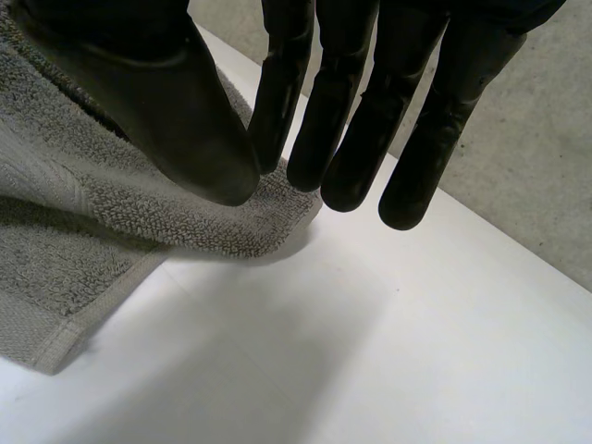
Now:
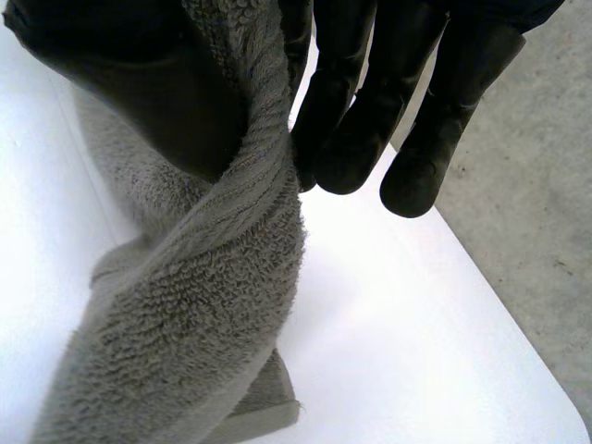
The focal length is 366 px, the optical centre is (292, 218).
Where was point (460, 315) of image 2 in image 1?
[529, 288]
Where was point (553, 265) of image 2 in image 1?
[590, 209]
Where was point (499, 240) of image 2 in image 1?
[524, 204]
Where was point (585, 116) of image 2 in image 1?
[567, 56]
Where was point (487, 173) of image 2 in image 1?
[489, 141]
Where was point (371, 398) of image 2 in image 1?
[515, 404]
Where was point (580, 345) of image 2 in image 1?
out of view
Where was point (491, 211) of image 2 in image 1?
[506, 177]
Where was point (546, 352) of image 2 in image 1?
out of view
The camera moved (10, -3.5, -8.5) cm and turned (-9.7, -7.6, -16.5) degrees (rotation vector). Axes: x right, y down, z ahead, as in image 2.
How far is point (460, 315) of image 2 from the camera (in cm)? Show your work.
Same point in image 1: (529, 288)
Lens distortion: small
With the camera's turn undone = (529, 288) rotated by (9.7, 7.6, 16.5) degrees = (570, 305)
Parallax in x = 570 − 460 = 110 px
Pixels from centre = 570 − 292 = 278 px
Depth = (focal length × move right − pixels from centre × move ahead) / parallax = (366 × 10 − 278 × (-8.5)) / 110 = (3660 − (-2363)) / 110 = 6023 / 110 = 54.8 cm
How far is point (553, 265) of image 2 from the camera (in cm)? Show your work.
Same point in image 1: (590, 209)
Lens distortion: small
With the camera's turn undone = (590, 209) rotated by (9.7, 7.6, 16.5) degrees = (678, 246)
Parallax in x = 678 − 553 = 125 px
Pixels from centre = 678 − 292 = 386 px
Depth = (focal length × move right − pixels from centre × move ahead) / parallax = (366 × 10 − 386 × (-8.5)) / 125 = (3660 − (-3281)) / 125 = 6941 / 125 = 55.5 cm
